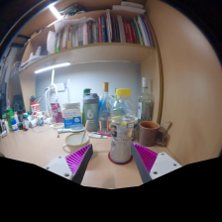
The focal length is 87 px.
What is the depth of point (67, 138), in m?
0.298
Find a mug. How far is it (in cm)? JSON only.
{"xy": [149, 133], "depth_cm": 32.4}
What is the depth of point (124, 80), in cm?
70.4
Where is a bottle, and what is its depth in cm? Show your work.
Pixel: (122, 127)
Edge pixels: (111, 125), (134, 126)
Size in pixels = sqrt((134 - 111)^2 + (126 - 125)^2) = 23 px
Real size: about 6.0 cm
Depth = focal length * real size / size in pixels = 87 * 6.0 / 23 = 22.7 cm
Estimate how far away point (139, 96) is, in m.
0.459
